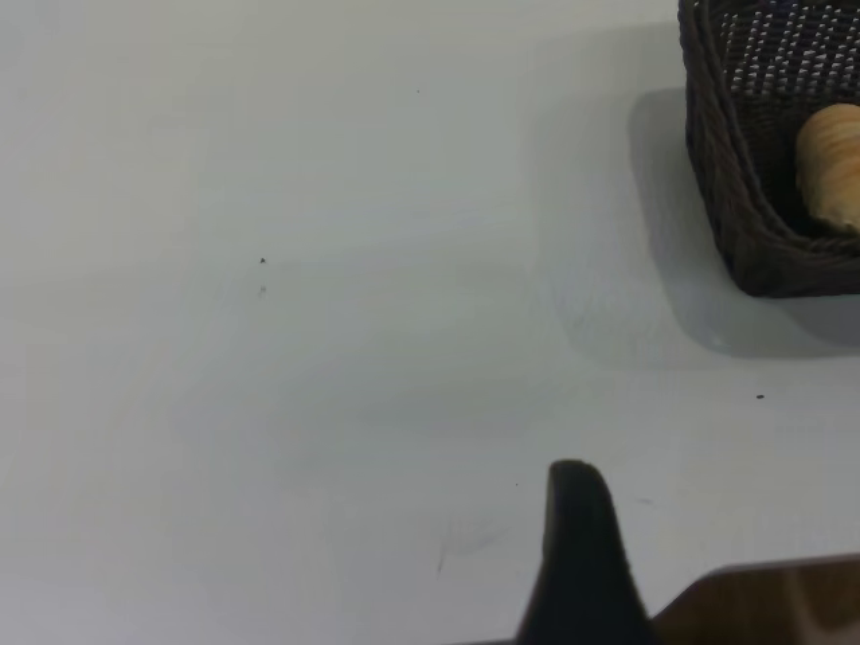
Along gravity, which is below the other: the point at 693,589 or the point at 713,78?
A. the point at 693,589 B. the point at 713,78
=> A. the point at 693,589
